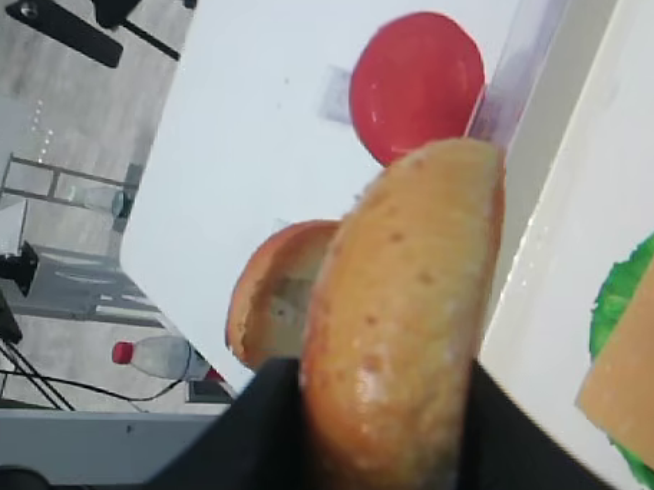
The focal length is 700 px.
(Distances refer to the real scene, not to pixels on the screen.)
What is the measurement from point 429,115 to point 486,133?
0.123 feet

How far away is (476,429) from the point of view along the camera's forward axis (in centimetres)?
9.2

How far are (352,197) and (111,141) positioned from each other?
3130 mm

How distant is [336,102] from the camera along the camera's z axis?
0.485 meters

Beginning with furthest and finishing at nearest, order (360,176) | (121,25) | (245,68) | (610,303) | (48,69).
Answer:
1. (48,69)
2. (121,25)
3. (245,68)
4. (360,176)
5. (610,303)

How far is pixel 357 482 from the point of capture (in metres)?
0.096

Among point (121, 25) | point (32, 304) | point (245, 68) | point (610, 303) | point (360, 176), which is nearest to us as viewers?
point (610, 303)

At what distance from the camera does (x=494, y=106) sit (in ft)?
1.178

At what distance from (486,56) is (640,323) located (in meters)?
0.198

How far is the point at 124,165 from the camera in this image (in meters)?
3.216

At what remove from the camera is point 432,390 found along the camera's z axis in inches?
3.70

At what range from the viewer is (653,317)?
0.221 meters

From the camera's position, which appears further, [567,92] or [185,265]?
[185,265]

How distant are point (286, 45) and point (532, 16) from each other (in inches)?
9.43

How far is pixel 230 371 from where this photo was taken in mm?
519

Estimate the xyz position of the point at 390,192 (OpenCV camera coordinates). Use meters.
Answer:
(0.010, -0.008, 0.106)

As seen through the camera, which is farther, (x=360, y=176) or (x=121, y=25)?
(x=121, y=25)

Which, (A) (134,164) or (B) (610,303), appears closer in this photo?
(B) (610,303)

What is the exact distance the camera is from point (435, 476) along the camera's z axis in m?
0.095

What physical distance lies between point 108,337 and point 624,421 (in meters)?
2.997

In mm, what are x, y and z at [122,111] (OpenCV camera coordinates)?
(-940, -618, 3335)

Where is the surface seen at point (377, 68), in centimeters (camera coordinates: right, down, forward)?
(2.4, -8.2, 32.6)

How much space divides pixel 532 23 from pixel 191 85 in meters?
0.389
